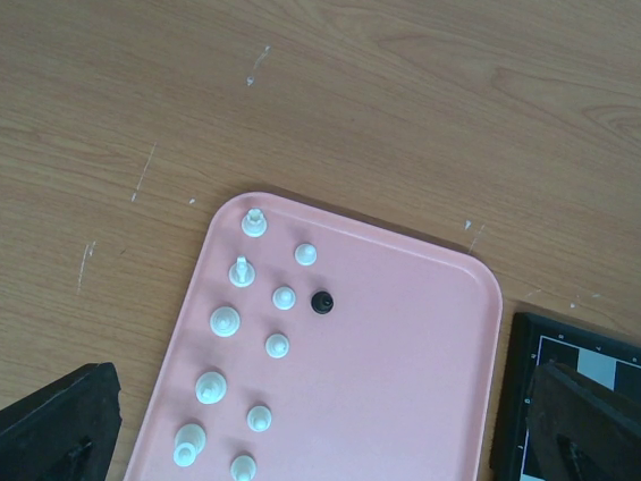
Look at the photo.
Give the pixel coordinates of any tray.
415,388
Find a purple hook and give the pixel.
no purple hook in this image
